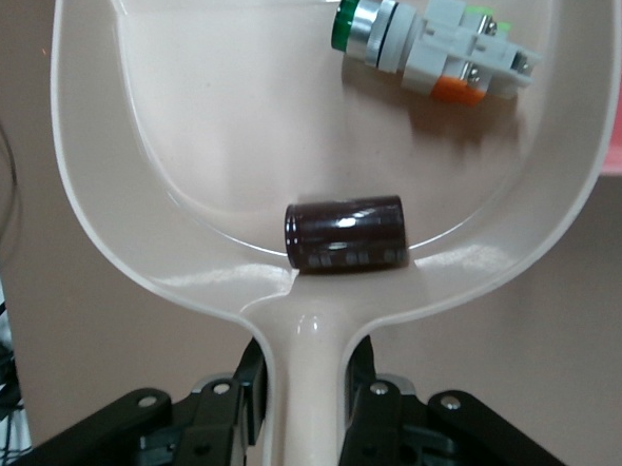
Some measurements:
TCP aim correction toward the dark cylinder: 2 centimeters right, 5 centimeters up.
fingertip plane to the dark cylinder: 2 centimeters.
